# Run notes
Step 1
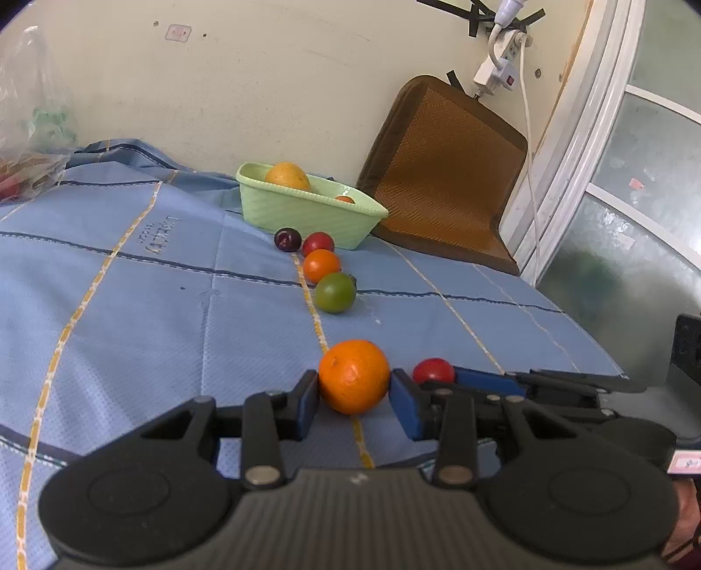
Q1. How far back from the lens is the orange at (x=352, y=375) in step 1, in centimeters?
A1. Roughly 14.5 centimeters.

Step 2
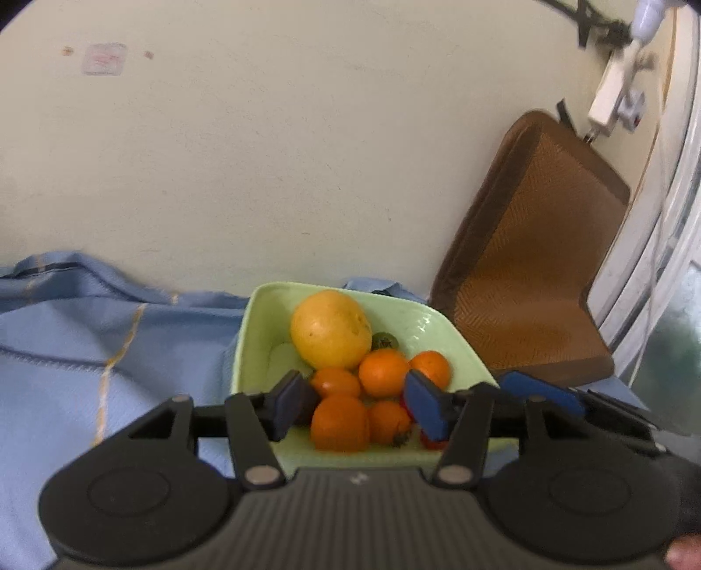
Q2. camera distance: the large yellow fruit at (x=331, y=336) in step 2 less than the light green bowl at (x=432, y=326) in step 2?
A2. Yes.

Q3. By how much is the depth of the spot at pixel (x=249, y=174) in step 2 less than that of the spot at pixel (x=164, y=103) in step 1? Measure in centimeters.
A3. 9.7 centimeters.

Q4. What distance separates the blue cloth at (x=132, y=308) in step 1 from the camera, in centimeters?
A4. Roughly 16.6 centimeters.

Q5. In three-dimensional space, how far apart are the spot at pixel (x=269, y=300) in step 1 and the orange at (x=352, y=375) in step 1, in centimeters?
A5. Roughly 10.9 centimeters.

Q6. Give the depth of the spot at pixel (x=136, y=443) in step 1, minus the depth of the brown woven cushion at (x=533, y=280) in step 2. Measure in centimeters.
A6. -33.7 centimeters.

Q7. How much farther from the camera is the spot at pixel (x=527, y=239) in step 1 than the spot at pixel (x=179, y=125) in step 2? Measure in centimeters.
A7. 51.9 centimeters.

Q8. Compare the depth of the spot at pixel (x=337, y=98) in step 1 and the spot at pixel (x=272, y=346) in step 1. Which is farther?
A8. The spot at pixel (x=337, y=98) in step 1.

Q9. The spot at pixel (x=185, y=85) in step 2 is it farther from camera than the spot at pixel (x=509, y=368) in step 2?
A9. No.

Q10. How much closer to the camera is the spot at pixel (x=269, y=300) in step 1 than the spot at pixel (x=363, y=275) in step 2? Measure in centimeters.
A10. 10.3 centimeters.

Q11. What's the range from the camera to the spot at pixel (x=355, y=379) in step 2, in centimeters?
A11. Roughly 22.5 centimeters.

